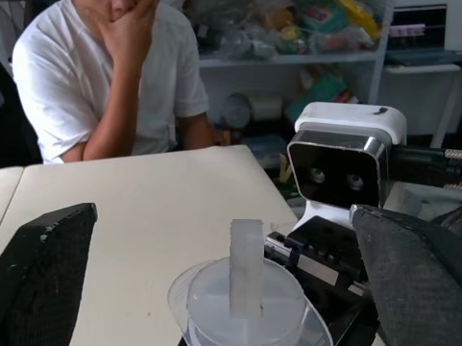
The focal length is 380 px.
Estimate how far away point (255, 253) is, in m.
0.108
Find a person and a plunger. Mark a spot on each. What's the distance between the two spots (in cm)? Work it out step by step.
Person: pixel (110, 64), depth ≈ 80.7 cm
Plunger: pixel (246, 266), depth ≈ 10.8 cm
Gap in the image plane ≈ 34.4 cm
Depth gap = 80.7 - 10.8 = 69.9 cm
Total distance = √(gap in the image plane² + depth gap²) = √(34.4² + 69.9²) = 77.9 cm
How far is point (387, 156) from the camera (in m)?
0.150
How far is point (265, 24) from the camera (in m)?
1.516
